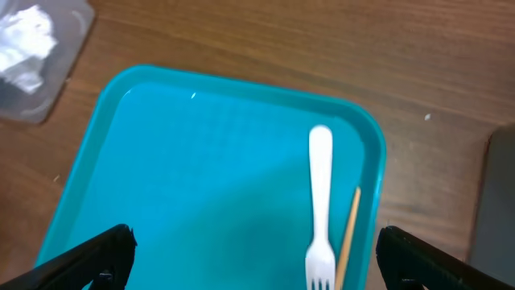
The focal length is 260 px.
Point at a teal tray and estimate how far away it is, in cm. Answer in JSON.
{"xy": [201, 177], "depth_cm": 26.6}
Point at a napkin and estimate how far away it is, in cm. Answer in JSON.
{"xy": [23, 48], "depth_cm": 30.3}
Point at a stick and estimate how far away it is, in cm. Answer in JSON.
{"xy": [347, 234], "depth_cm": 22.7}
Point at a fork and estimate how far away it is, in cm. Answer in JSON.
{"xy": [319, 200], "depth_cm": 23.1}
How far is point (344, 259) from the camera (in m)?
0.222
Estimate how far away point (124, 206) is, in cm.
27.4
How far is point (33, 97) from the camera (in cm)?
30.7
